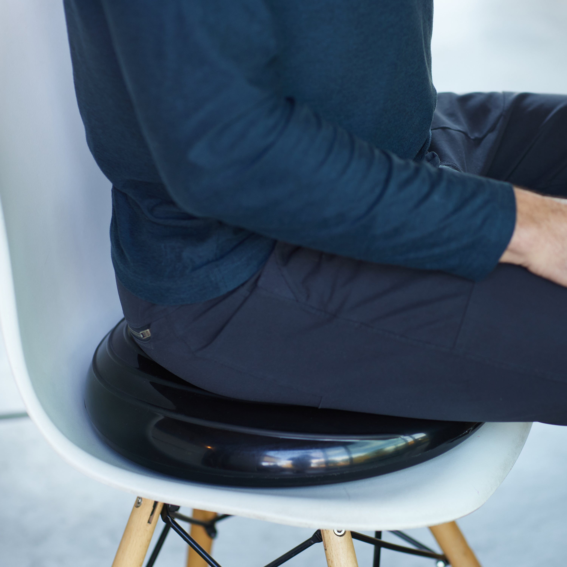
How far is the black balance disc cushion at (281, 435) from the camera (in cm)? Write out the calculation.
Edge pixels: (99, 343), (455, 445)
True size ≈ 27.0 cm
Size in pixels = √((455 − 99)² + (445 − 343)²) = 370 px
Focal length ≈ 1660 px
Distance = focal length × true size ÷ size in pixels = 1660 × 27.0 ÷ 370 = 121.1 cm
